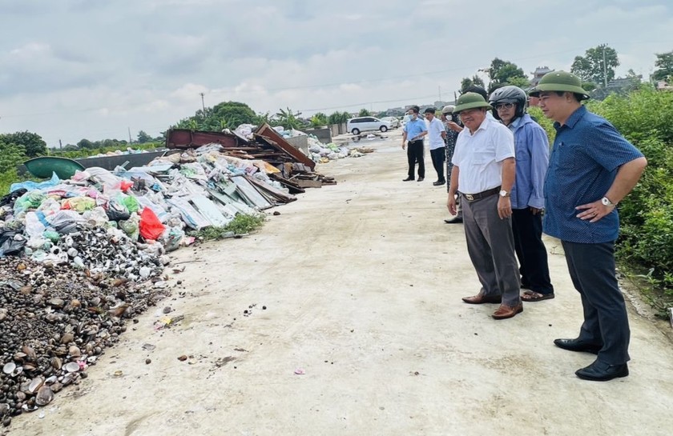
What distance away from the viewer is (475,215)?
3865 millimetres

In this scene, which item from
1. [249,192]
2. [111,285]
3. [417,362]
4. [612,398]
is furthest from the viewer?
[249,192]

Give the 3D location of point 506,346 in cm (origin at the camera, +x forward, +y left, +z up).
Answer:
(343, -122, -92)

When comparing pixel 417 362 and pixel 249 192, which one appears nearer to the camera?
pixel 417 362

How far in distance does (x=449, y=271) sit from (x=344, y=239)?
6.89ft

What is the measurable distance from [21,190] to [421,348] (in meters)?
7.24

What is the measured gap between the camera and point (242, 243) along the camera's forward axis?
23.6 feet

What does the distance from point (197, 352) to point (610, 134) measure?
10.5 ft

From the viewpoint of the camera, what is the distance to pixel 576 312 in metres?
3.88

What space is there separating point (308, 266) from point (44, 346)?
2870mm

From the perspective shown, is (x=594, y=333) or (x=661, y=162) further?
(x=661, y=162)

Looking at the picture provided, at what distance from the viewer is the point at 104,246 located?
6.12 metres

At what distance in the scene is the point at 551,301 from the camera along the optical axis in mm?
4141

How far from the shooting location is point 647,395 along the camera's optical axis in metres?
2.71

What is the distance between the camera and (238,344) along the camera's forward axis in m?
3.79

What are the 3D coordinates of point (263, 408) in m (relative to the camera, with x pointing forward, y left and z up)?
(2.88, 0.44, -1.15)

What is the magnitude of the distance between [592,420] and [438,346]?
3.76 ft

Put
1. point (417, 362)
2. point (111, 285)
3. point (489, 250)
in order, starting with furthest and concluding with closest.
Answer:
point (111, 285), point (489, 250), point (417, 362)

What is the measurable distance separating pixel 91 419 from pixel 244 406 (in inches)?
37.5

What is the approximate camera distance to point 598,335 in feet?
10.3

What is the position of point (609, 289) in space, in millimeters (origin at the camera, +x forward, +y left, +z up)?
(2791, -1589, -415)

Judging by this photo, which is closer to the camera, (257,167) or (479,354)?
(479,354)

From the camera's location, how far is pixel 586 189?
2814 millimetres
